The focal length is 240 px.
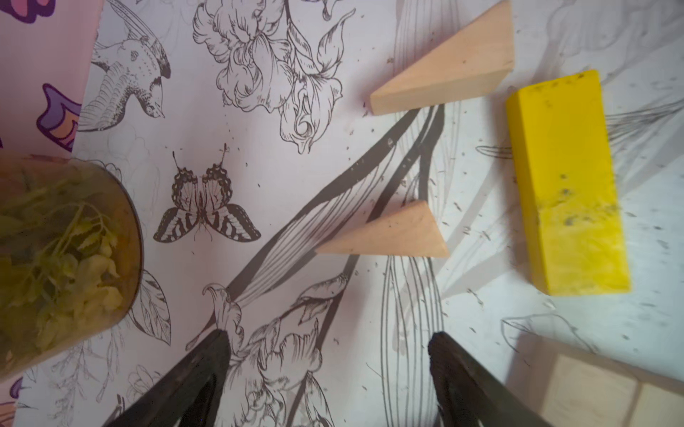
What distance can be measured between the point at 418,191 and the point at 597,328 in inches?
4.08

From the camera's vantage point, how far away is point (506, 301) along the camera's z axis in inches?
4.97

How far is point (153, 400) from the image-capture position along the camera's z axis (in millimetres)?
63

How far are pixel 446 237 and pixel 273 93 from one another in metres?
0.137

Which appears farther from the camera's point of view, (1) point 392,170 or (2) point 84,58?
(2) point 84,58

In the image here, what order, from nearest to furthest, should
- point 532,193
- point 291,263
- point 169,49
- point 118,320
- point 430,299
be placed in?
1. point 532,193
2. point 430,299
3. point 291,263
4. point 169,49
5. point 118,320

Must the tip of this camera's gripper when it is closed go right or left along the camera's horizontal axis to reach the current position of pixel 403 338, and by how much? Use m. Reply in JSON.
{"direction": "right", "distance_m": 0.043}

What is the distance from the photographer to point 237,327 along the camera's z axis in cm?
17.4

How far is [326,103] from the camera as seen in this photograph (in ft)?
0.493

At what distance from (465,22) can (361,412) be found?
0.220m

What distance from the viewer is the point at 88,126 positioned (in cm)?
21.0

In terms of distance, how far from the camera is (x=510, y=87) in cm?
12.3

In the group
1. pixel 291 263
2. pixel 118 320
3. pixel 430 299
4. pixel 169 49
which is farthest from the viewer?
pixel 118 320

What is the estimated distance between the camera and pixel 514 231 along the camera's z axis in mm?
124

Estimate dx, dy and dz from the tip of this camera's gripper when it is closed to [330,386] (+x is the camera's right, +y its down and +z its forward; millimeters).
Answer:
(0, 57, 60)

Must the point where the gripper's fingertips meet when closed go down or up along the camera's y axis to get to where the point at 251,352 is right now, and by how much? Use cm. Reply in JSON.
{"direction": "down", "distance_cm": 4.5}

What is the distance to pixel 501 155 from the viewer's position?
125 mm

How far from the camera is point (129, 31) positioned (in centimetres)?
19.4

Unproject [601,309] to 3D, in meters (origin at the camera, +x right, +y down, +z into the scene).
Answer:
(0.131, 0.045, 0.115)

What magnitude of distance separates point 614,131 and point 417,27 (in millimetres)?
107

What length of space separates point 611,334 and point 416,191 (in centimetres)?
11.0

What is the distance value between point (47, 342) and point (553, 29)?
1.132ft

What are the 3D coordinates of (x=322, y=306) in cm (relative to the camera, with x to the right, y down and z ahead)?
(-0.5, 5.9, 15.5)

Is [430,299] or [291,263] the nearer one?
[430,299]

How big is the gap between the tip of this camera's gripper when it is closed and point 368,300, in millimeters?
56

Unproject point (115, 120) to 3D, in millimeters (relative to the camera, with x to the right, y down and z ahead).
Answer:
(-180, -70, 201)
